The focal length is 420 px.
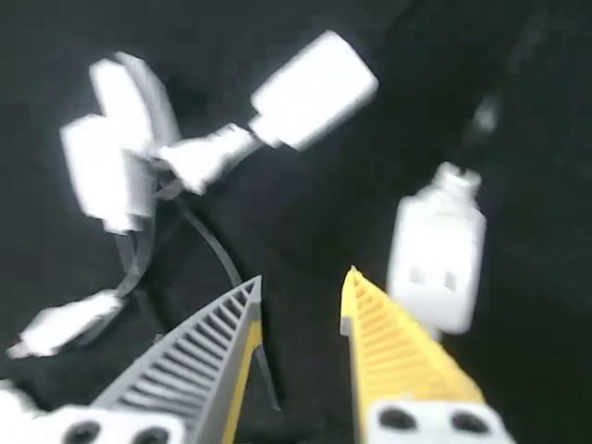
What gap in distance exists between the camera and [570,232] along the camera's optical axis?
0.568 feet

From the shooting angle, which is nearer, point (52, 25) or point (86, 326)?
point (86, 326)

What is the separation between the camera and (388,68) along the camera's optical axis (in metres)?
0.201

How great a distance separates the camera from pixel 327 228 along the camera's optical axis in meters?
0.191

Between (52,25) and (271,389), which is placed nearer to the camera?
(271,389)

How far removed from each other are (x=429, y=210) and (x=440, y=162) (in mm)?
23

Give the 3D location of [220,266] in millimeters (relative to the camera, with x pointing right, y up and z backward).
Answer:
(-30, -23, -195)

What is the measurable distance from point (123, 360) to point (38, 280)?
6.3 centimetres

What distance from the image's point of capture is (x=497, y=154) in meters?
0.185

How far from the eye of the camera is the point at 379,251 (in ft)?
0.607

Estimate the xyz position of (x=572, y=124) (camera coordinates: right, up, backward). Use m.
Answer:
(0.123, 0.040, -0.181)

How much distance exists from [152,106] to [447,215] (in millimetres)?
147

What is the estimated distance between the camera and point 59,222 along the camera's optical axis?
0.715ft

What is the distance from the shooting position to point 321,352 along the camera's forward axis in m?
0.179

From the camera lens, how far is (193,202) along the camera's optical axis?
20.5 centimetres

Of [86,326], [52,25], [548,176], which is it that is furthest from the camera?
[52,25]

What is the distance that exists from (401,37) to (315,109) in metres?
0.056
